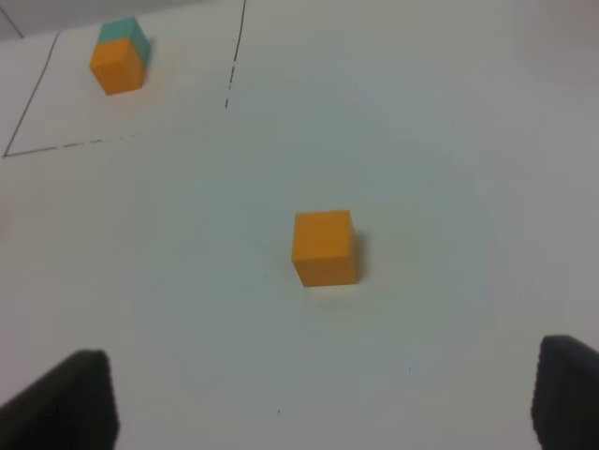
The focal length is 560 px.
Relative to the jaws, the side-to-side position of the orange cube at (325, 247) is 0.015 meters to the right.
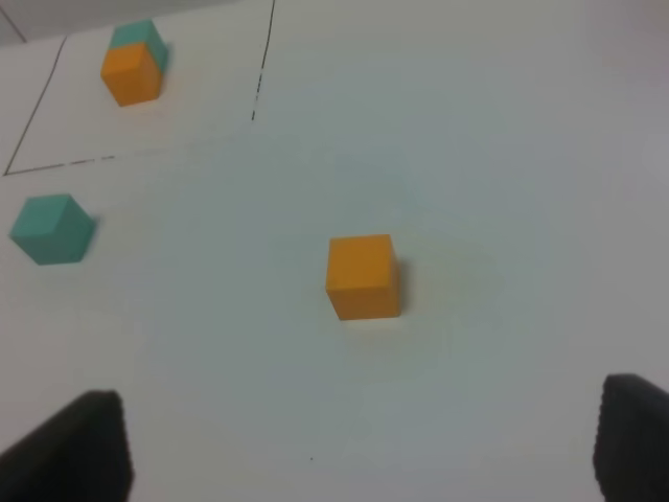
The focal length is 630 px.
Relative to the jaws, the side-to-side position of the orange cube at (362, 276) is 0.014 meters to the right.
